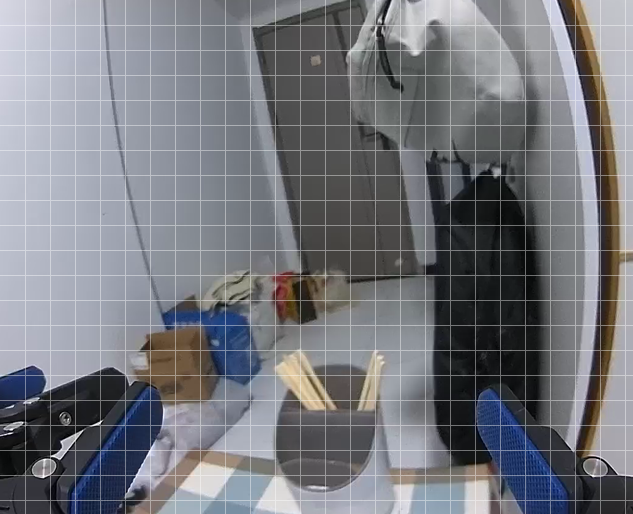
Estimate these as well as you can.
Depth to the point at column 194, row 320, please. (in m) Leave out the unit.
1.422
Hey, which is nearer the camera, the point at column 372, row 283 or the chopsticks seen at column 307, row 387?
chopsticks seen at column 307, row 387
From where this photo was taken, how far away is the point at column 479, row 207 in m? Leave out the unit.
0.483
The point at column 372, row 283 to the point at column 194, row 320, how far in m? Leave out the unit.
1.444
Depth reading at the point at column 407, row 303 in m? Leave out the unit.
2.063
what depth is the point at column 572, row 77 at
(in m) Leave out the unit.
0.235
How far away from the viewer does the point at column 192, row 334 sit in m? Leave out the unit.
1.301
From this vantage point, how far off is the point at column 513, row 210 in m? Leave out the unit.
0.451
